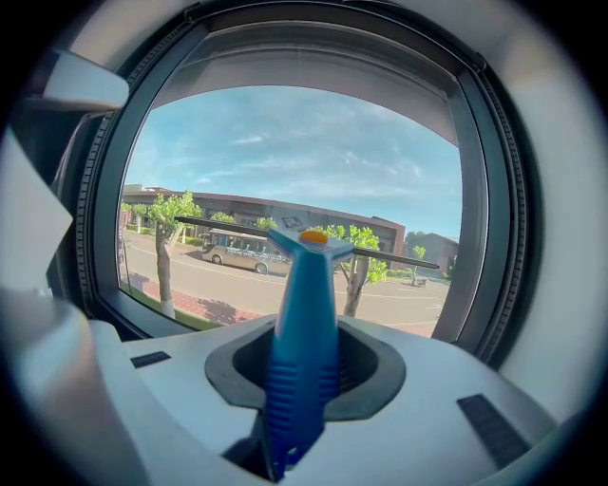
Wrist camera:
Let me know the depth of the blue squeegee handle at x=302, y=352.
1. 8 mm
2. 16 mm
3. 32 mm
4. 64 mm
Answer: 4
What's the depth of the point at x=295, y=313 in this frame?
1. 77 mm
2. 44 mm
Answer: 1
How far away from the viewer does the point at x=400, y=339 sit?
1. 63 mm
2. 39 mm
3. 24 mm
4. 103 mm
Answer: 1
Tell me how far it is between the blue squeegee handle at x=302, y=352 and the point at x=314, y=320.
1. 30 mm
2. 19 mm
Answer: 2
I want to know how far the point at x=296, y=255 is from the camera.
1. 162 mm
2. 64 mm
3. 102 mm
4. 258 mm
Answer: 3
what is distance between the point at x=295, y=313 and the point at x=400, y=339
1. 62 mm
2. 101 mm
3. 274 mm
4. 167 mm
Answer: 1
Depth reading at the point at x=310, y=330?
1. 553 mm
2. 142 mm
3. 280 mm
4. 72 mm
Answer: 4
